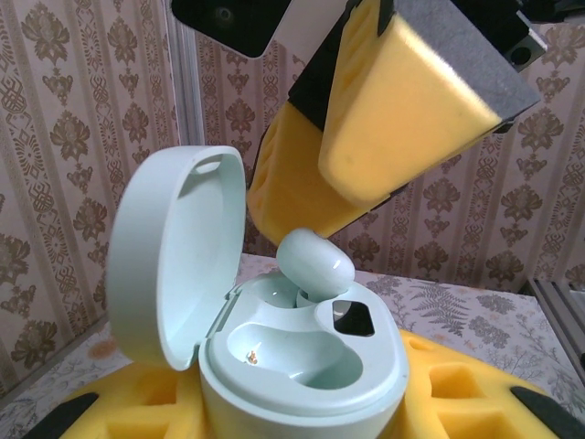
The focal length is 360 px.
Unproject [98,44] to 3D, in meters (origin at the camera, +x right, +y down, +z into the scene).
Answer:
(-0.310, -0.276, 0.553)

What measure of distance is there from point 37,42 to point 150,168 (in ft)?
1.808

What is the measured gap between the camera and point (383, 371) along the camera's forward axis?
71 mm

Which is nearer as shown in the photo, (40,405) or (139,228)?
(139,228)

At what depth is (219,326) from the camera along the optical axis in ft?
0.276

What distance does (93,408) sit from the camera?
67 millimetres

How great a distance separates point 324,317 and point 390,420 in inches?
1.03

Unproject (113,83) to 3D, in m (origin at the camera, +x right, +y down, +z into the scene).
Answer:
(-0.305, -0.228, 0.591)

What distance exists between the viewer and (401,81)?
76 millimetres

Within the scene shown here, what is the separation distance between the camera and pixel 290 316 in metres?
0.088

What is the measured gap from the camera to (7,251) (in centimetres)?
46.1

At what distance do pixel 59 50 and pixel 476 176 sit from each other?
0.708 meters

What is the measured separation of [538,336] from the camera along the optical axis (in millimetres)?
554

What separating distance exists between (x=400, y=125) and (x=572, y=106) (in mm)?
684

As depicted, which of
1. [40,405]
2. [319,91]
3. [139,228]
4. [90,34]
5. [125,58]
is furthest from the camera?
[125,58]

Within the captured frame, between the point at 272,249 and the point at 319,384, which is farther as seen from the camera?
the point at 272,249

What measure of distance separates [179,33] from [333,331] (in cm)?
77.3

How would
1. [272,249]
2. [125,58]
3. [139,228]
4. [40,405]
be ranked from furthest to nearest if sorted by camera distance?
[272,249], [125,58], [40,405], [139,228]

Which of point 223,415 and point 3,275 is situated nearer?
point 223,415

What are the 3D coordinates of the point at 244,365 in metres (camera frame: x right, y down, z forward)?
(-0.010, 0.029, 0.071)

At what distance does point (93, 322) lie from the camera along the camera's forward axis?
60.8 cm

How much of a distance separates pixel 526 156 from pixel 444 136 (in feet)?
2.200

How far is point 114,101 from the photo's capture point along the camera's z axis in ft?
1.961
